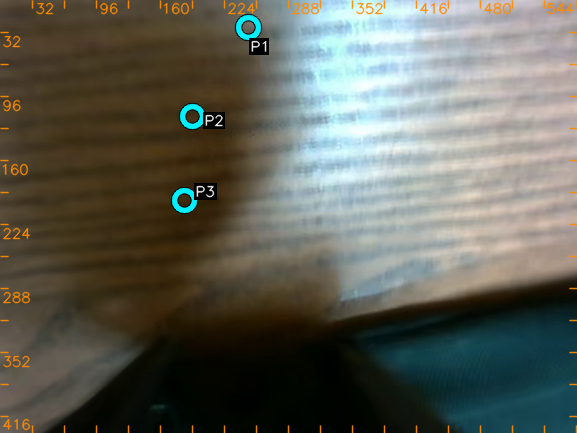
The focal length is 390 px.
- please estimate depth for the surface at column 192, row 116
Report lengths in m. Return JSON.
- {"result_m": 0.079}
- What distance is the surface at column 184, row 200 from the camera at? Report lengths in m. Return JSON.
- {"result_m": 0.084}
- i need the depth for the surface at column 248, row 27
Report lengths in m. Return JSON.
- {"result_m": 0.075}
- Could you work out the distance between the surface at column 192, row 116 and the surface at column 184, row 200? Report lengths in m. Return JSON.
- {"result_m": 0.018}
